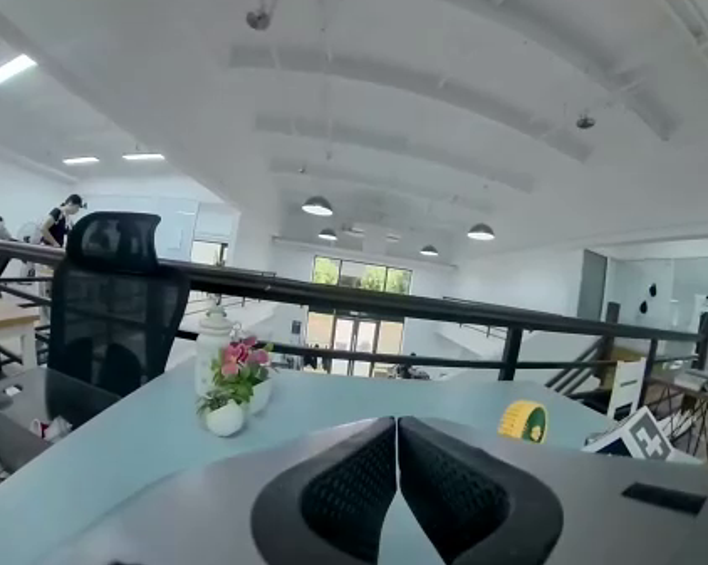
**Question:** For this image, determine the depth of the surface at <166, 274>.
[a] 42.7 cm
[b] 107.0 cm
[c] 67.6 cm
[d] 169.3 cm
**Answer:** c

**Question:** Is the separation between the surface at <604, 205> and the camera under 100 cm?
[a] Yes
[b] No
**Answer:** b

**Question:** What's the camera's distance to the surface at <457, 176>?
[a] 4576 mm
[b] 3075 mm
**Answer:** a

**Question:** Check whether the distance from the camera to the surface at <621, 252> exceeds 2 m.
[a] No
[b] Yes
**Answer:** b

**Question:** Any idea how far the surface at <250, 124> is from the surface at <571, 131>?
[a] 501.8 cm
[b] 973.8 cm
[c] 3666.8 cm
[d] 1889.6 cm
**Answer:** a

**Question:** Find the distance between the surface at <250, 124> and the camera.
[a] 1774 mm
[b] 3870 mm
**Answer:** b

